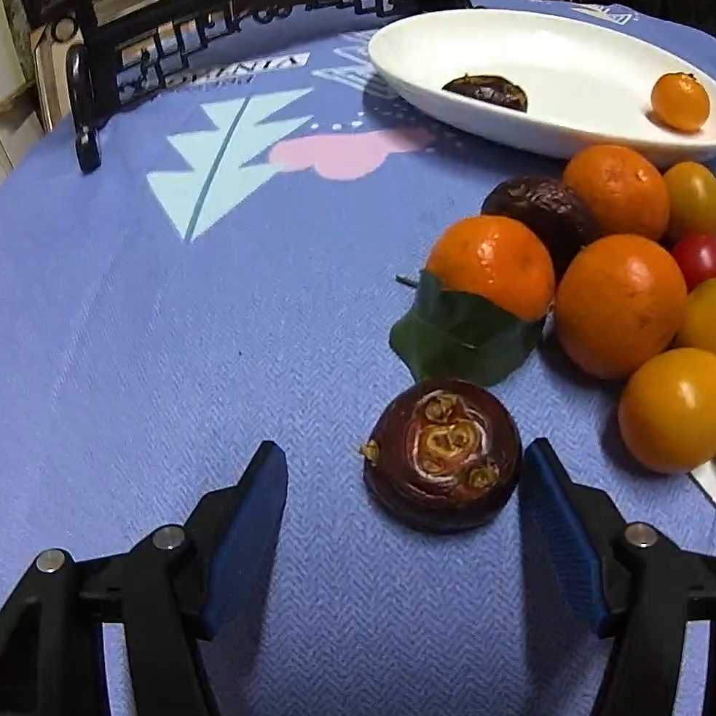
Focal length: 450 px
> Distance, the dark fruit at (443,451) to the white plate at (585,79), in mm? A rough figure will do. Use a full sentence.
Measured in 3D, the distance from the dark fruit at (443,451) to the white plate at (585,79) is 308 mm.
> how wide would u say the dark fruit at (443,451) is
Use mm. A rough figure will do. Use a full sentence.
The true width of the dark fruit at (443,451) is 38 mm.
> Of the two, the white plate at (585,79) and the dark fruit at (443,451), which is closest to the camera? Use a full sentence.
Checking the white plate at (585,79) against the dark fruit at (443,451), the one with less depth is the dark fruit.
